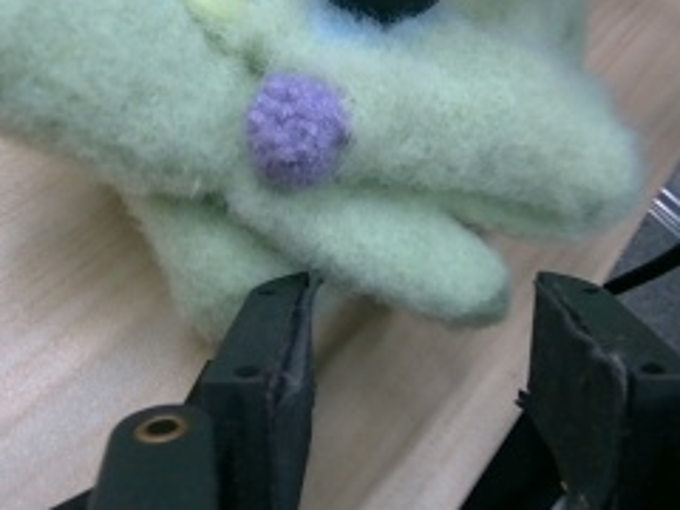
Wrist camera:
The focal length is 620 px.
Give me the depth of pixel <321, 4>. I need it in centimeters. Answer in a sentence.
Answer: Along the camera's viewing axis, pixel <321, 4> is 10.1 centimeters out.
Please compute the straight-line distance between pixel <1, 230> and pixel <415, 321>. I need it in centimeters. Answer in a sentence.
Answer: Pixel <1, 230> and pixel <415, 321> are 8.1 centimeters apart.
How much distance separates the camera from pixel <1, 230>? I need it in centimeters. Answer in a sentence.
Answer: The depth of pixel <1, 230> is 11.3 centimeters.
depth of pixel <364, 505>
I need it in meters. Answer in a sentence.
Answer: The distance between the lens and pixel <364, 505> is 0.110 meters.
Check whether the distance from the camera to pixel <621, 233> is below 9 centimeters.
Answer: nope
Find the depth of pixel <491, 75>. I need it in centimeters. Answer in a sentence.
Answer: From the lens, pixel <491, 75> is about 9.9 centimeters away.
